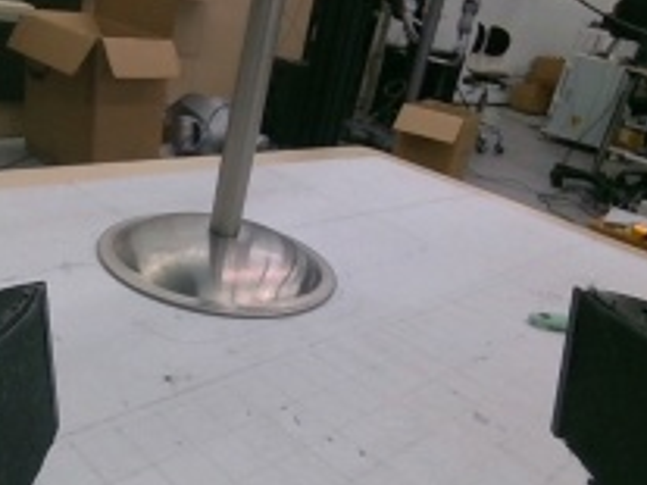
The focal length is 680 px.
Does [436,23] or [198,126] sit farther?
[436,23]

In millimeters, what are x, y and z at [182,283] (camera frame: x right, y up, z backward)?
(-80, -23, -376)

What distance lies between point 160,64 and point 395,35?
189.9 centimetres

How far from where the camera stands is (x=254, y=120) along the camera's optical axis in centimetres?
39.2

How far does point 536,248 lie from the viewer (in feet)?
1.948

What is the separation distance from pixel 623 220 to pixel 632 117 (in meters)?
1.206

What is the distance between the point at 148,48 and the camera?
87.61 inches

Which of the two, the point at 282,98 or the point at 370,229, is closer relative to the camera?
the point at 370,229

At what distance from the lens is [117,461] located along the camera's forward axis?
0.238 m

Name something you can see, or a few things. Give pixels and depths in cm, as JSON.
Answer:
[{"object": "white mat", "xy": [235, 433], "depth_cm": 27.0}, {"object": "metal stand", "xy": [217, 248], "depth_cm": 41.2}]

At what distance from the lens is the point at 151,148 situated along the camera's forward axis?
7.995 ft

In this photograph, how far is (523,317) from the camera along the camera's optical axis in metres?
0.449

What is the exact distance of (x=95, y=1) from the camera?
265.7cm

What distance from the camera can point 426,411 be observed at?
0.319 metres

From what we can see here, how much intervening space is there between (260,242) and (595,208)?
3253mm

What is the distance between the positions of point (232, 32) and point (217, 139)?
0.744 meters

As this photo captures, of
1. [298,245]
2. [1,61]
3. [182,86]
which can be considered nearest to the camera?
[298,245]

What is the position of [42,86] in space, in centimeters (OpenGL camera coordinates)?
(-100.9, 56.2, -236.6)
